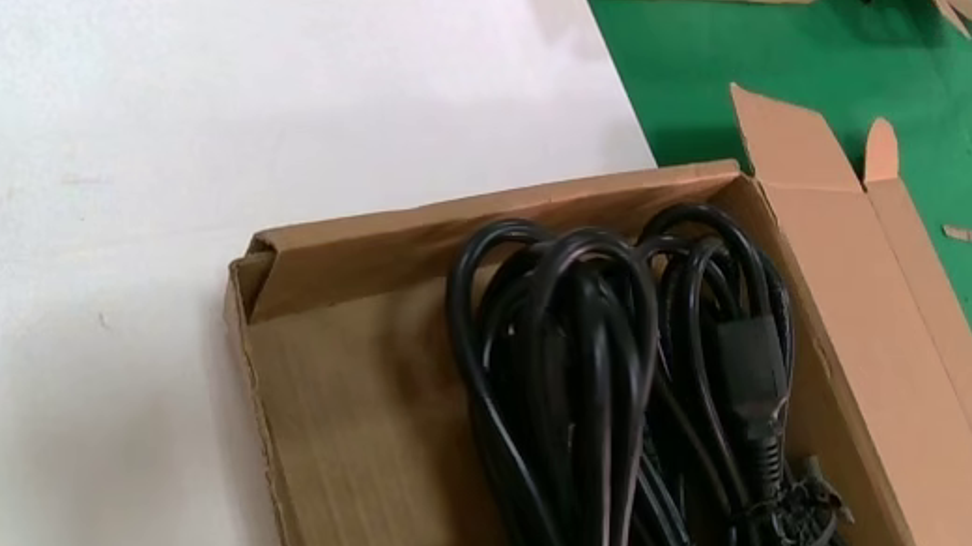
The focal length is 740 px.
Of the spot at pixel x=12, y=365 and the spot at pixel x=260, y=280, the spot at pixel x=260, y=280 is higher.
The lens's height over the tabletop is 215 mm.
